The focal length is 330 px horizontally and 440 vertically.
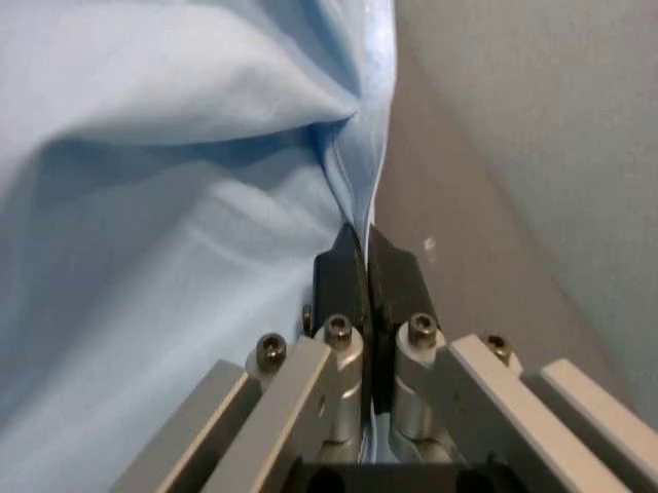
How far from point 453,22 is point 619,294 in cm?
29.9

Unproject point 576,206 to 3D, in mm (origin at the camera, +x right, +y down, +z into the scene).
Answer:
(279, -35, 368)

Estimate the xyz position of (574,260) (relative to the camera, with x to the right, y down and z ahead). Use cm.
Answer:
(28.6, 1.0, 38.1)

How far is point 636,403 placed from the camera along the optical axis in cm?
36.9

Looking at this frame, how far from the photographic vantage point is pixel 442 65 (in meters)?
0.426

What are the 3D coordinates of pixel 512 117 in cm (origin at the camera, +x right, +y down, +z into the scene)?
(21.9, -11.5, 38.9)

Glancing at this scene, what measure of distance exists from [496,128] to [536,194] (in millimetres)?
75

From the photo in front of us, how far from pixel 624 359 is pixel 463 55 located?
32.0cm

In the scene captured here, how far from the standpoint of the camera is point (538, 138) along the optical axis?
1.239 feet

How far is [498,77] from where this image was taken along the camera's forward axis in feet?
1.280

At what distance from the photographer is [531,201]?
1.297 ft

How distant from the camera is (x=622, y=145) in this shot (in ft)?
1.095

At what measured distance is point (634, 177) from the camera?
333 mm

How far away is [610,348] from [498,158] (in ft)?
0.673

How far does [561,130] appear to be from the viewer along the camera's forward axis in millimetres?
362

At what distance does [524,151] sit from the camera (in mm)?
388

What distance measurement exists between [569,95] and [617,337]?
0.688ft

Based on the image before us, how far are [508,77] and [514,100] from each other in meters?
0.021
